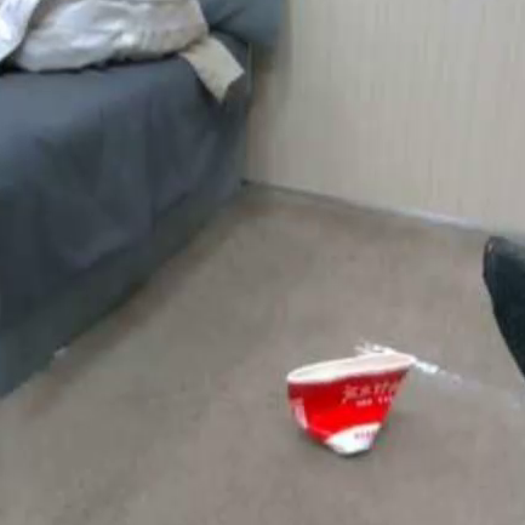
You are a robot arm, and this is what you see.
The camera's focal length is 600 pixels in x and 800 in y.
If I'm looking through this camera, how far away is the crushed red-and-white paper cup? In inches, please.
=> ~28.3 inches
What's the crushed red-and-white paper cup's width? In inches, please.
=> ~4.4 inches
